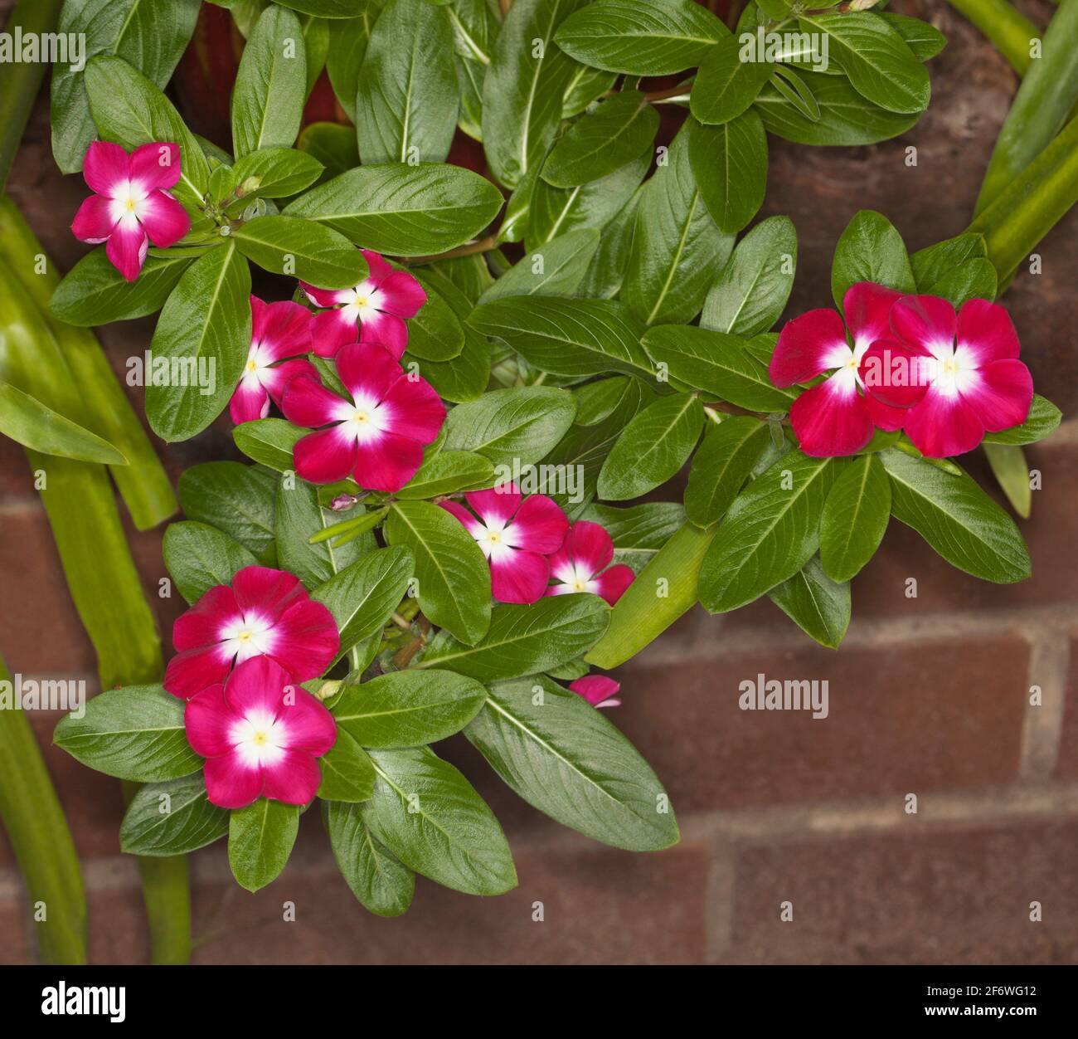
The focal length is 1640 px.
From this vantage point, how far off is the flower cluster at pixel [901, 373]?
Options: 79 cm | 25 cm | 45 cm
45 cm
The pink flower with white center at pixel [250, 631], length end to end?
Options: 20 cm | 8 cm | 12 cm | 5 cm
5 cm
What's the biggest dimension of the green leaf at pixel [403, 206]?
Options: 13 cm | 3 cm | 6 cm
6 cm
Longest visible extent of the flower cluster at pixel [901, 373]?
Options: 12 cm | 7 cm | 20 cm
7 cm
